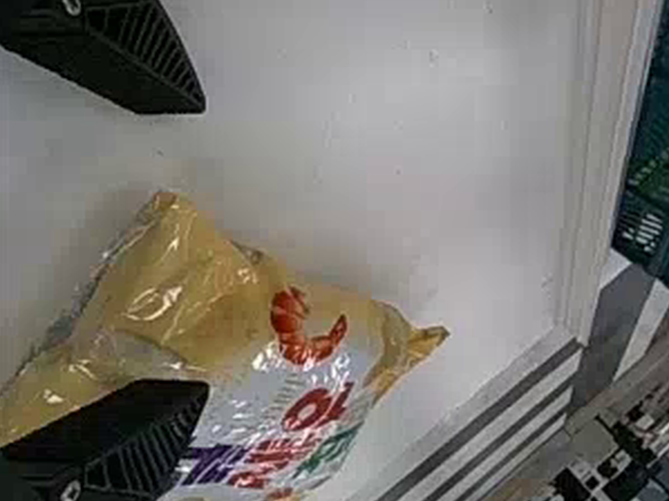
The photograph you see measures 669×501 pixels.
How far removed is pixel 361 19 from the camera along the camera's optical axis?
20.7 cm

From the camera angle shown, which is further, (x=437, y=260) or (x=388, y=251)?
(x=437, y=260)

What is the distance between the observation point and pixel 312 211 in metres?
0.263

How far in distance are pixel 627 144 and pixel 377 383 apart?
23.5 centimetres

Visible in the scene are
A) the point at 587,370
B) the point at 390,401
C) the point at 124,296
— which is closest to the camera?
the point at 124,296

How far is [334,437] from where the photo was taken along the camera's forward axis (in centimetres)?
28.9

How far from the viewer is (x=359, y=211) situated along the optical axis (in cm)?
28.2

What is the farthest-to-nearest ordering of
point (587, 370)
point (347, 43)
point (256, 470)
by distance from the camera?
point (587, 370) > point (256, 470) > point (347, 43)

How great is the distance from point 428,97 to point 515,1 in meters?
0.067

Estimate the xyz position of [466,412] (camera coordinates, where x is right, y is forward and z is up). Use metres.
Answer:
(0.897, 3.226, -1.099)

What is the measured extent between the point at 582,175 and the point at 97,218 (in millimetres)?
338

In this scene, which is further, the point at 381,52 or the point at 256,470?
the point at 256,470

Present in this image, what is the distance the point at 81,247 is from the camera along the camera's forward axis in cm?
20.6

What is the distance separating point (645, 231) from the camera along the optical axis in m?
0.448

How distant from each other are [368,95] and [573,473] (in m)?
9.349

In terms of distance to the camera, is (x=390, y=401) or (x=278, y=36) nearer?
(x=278, y=36)

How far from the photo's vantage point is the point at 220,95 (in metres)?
0.198

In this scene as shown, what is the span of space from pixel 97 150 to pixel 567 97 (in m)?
0.285

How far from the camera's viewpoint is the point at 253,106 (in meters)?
0.208

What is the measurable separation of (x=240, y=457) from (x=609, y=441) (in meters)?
6.812

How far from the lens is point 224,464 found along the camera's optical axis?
9.34 inches

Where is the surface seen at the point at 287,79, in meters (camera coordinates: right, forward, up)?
(-0.019, 0.208, 0.073)

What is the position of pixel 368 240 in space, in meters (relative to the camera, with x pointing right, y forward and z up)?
(0.022, 0.303, 0.006)
